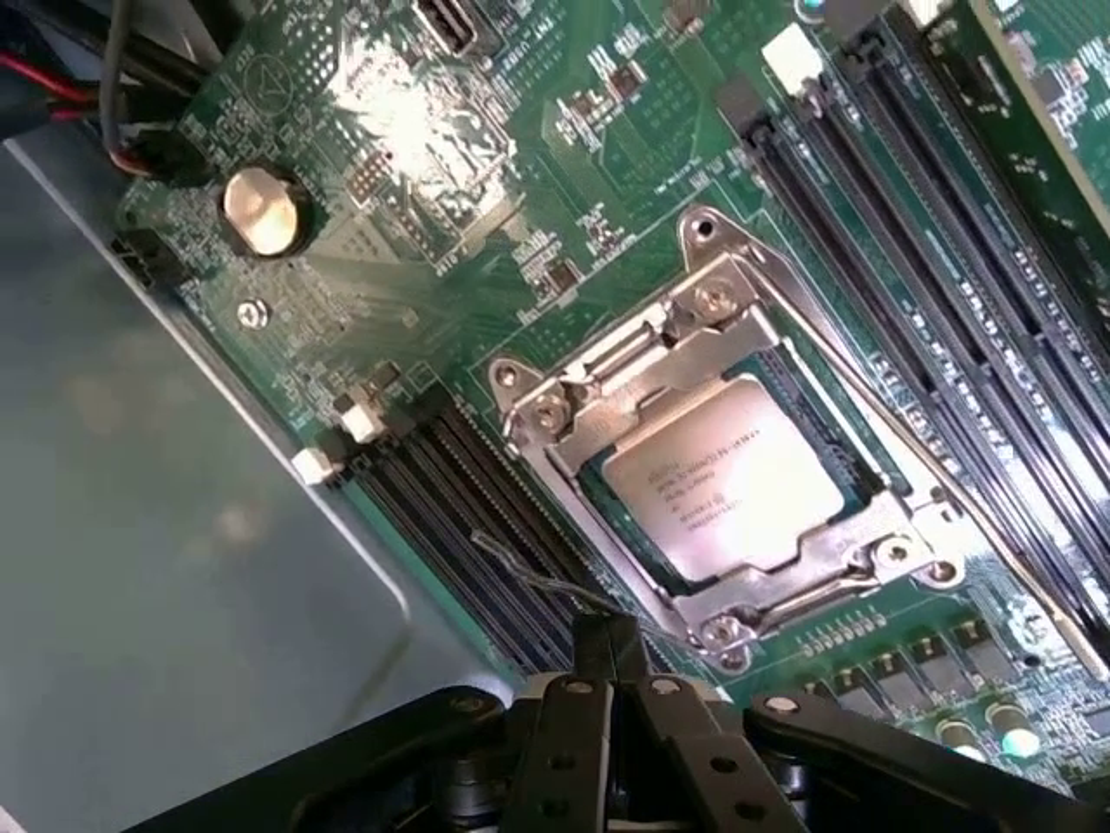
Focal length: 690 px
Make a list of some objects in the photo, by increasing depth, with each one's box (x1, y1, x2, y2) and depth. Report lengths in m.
black RAM slot: [803, 95, 1110, 587], 0.126 m
black RAM slot: [857, 64, 1110, 491], 0.131 m
black cable: [99, 0, 134, 161], 0.132 m
black RAM slot: [746, 125, 1110, 658], 0.141 m
metal screw: [694, 281, 737, 316], 0.142 m
metal CPU socket bracket: [487, 205, 964, 673], 0.147 m
metal screw: [930, 561, 957, 583], 0.157 m
green motherboard: [120, 0, 1110, 790], 0.159 m
metal screw: [534, 394, 569, 432], 0.162 m
black cable: [0, 0, 206, 97], 0.166 m
metal screw: [701, 616, 742, 649], 0.172 m
metal screw: [236, 298, 271, 330], 0.179 m
black RAM slot: [350, 389, 607, 673], 0.179 m
metal screw: [718, 649, 751, 673], 0.181 m

